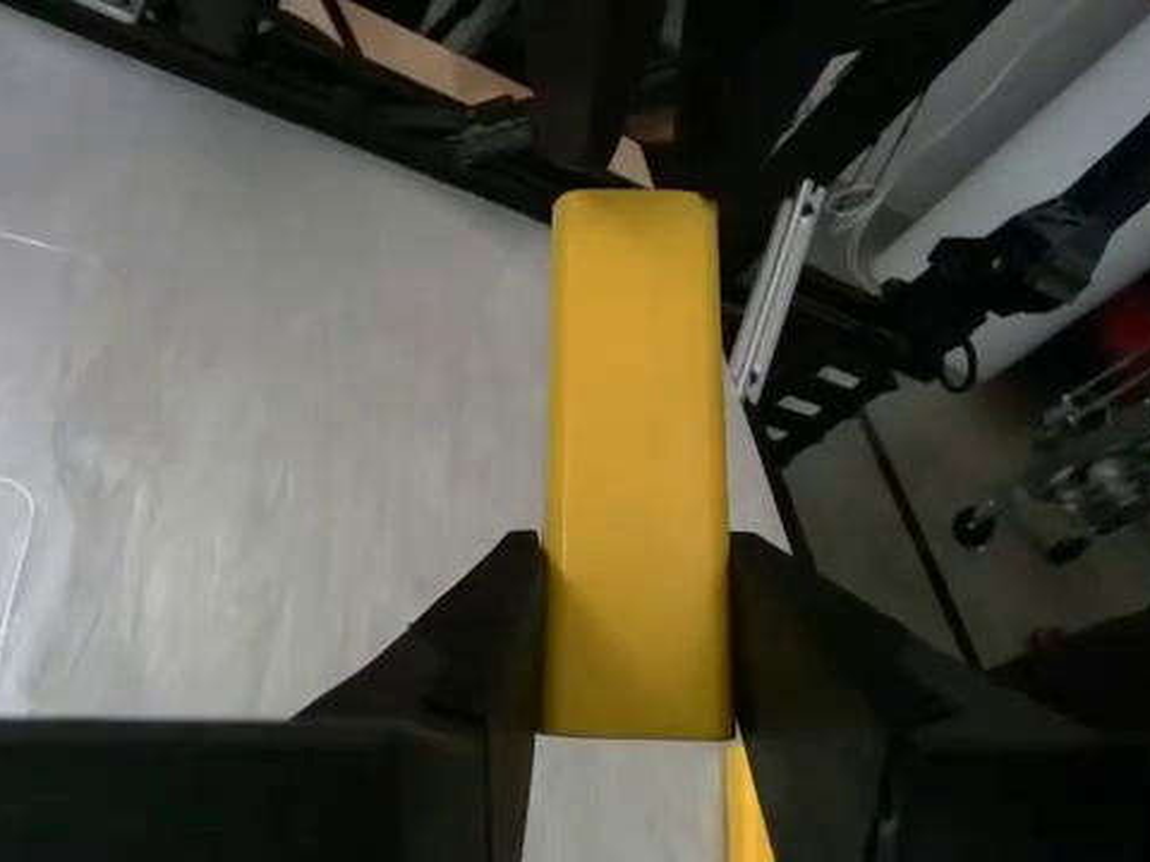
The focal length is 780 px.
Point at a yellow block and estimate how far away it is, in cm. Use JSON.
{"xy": [638, 683], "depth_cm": 9.4}
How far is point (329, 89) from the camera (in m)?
0.456
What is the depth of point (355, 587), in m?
0.301
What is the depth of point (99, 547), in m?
0.260
